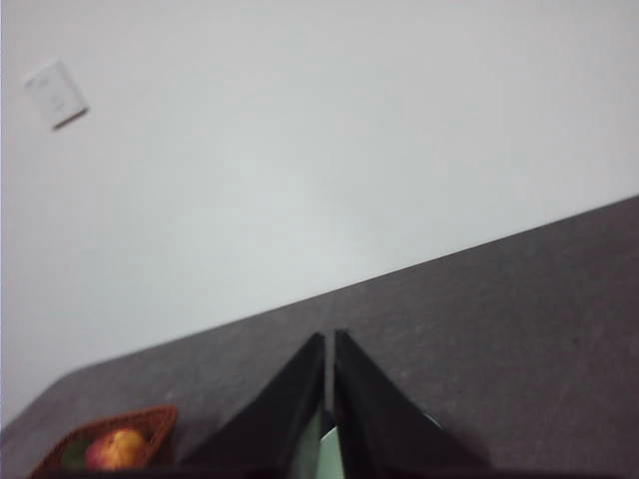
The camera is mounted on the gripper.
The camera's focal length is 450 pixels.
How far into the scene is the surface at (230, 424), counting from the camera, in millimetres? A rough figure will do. Approximately 78 mm.
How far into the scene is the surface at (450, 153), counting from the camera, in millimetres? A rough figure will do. Approximately 707 mm.
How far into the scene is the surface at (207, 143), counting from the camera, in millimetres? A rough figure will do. Approximately 772 mm.
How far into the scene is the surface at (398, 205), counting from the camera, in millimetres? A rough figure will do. Approximately 754 mm.
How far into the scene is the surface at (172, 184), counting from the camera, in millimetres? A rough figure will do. Approximately 812 mm.
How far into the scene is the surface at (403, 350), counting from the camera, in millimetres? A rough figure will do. Approximately 581 mm.
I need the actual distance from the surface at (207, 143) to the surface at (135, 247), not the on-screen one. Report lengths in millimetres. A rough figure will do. Approximately 269 mm.
